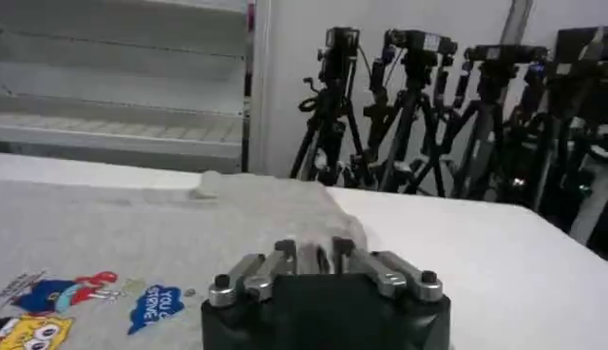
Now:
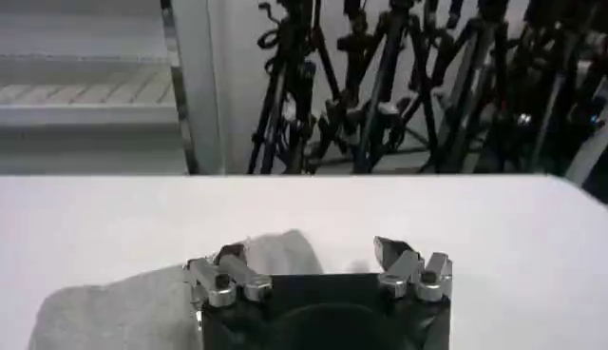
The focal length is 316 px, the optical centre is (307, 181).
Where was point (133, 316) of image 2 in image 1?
[243, 237]
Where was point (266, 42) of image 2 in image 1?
[306, 106]
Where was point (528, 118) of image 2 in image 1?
[522, 182]
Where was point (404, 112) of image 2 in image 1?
[416, 172]
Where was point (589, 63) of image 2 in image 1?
[573, 142]
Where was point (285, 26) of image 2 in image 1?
[323, 95]
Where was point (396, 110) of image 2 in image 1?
[409, 169]
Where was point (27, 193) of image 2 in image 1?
[162, 179]
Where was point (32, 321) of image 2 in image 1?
[189, 232]
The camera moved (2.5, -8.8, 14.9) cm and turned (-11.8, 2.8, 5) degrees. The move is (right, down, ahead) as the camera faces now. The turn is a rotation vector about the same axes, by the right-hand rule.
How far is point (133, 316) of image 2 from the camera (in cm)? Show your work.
Same point in image 1: (243, 237)
Lens distortion: small
With the camera's turn undone = (243, 237) rotated by (11.8, -2.8, -5) degrees = (230, 178)
Parallax in y = 178 - 316 = -138 px
Pixels from centre = 178 - 181 = -3 px
Depth = (focal length * move down - pixels from centre * move ahead) / parallax = (316 * (-8.8) - (-3) * 14.9) / (-138) = (-2780.8 - (-44.7)) / (-138) = -2736.1 / (-138) = 19.8 cm
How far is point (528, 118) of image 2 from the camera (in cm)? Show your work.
Same point in image 1: (522, 182)
Lens distortion: small
With the camera's turn undone = (522, 182) rotated by (11.8, -2.8, -5) degrees = (502, 99)
Parallax in x = 502 - 528 = -26 px
Pixels from centre = 502 - 307 = 195 px
Depth = (focal length * move right - pixels from centre * move ahead) / parallax = (316 * 2.5 - 195 * 14.9) / (-26) = (790 - 2905.5) / (-26) = -2115.5 / (-26) = 81.4 cm
